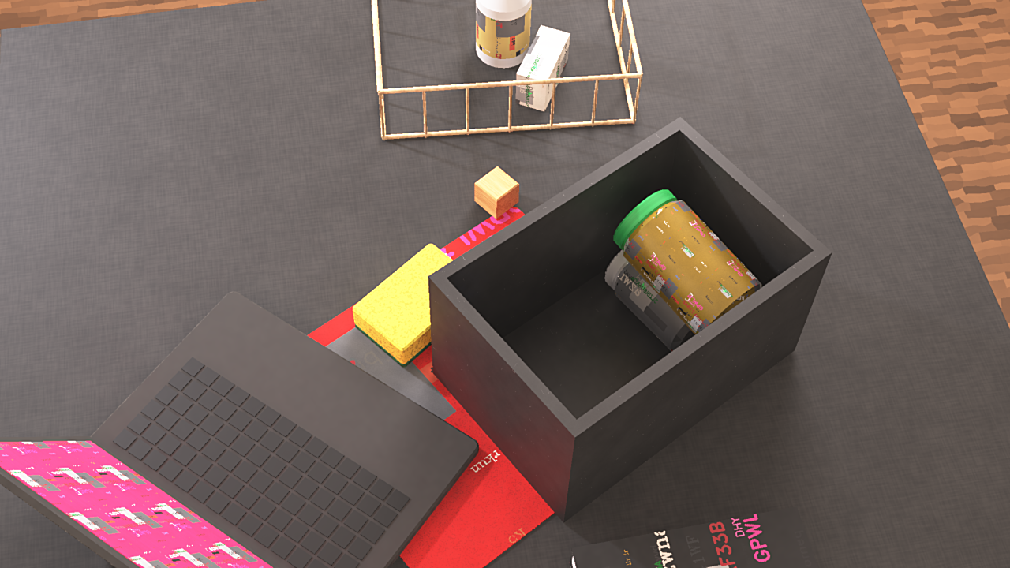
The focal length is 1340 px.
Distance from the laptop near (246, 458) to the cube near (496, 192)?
approx. 0.38 metres
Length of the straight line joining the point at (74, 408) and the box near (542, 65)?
approx. 0.61 metres
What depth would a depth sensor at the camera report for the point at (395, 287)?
approx. 1.33 metres
